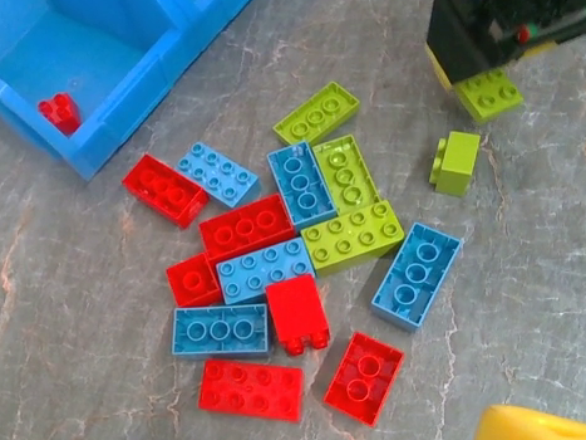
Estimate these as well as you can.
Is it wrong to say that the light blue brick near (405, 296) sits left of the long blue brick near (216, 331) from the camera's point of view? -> Yes.
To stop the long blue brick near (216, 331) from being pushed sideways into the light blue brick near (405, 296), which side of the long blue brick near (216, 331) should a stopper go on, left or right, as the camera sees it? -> Right.
